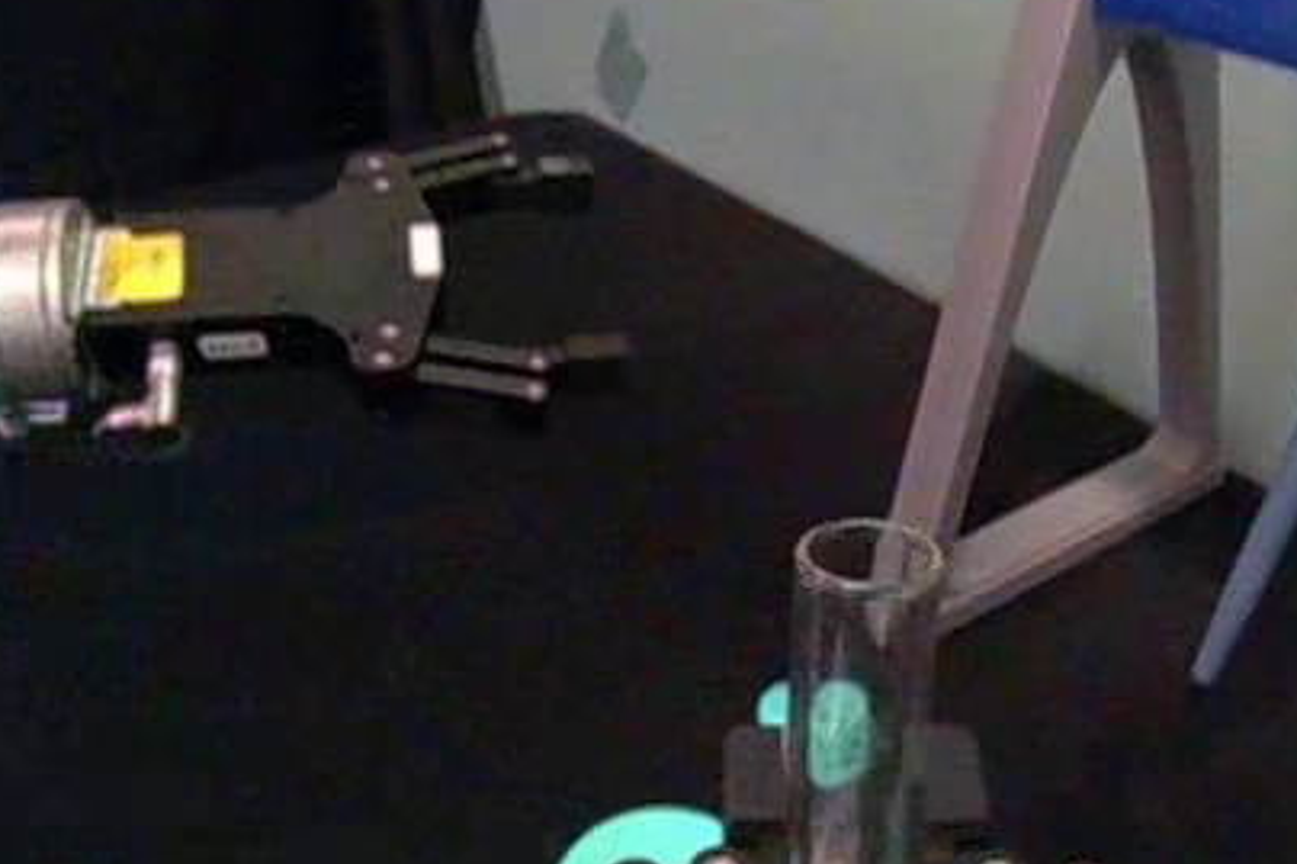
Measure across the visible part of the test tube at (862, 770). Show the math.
Actual size ≈ 1.5 cm
Endpoints: (785, 765), (919, 775)
Size in pixels = sqrt((919 - 785)^2 + (775 - 765)^2) = 134 px
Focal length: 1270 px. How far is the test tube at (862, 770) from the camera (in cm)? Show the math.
Distance = focal length * actual size / size in pixels = 1270 * 1.5 / 134 = 14.2 cm
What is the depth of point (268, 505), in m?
0.49
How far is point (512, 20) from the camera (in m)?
0.95
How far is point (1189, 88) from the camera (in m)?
0.39
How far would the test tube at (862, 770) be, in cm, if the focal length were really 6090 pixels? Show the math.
Distance = focal length * actual size / size in pixels = 6090 * 1.5 / 134 = 68.2 cm
